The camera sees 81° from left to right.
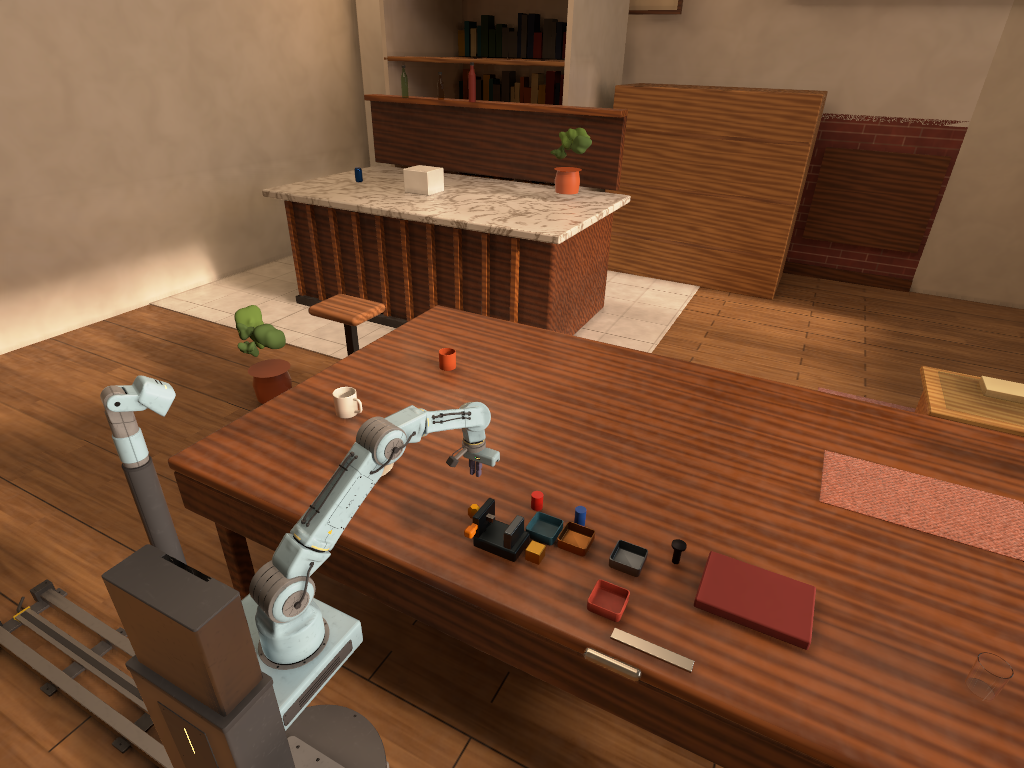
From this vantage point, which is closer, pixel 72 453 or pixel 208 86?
pixel 72 453

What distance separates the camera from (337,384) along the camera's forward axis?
8.418 ft

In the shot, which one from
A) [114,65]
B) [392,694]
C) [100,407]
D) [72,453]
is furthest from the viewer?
[114,65]

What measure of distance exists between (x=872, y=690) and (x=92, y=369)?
15.976 feet

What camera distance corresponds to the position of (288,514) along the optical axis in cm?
185.7

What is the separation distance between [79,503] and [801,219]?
21.646 ft

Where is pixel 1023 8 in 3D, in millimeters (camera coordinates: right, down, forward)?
(4186, -3073, 4875)

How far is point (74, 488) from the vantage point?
10.244 ft

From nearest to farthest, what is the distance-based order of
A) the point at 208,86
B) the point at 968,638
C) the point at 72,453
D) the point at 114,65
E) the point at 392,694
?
the point at 968,638 < the point at 392,694 < the point at 72,453 < the point at 114,65 < the point at 208,86

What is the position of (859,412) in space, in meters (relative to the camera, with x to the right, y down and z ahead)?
(1.432, 0.117, 2.455)

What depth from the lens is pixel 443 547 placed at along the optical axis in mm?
1736

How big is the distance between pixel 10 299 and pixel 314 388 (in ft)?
11.43

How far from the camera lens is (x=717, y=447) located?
2212 millimetres

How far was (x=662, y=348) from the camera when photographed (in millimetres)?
4776

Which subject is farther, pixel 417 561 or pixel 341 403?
pixel 341 403

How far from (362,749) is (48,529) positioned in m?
2.13

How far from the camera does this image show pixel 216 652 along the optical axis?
1.07 metres

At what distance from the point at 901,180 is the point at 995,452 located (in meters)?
4.54

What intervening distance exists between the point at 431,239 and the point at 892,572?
3.64 m

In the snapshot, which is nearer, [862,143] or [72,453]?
[72,453]

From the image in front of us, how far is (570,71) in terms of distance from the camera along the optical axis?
515.1cm

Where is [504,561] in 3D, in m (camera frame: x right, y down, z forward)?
(-0.021, 0.505, 1.694)

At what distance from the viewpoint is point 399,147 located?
5.80 metres
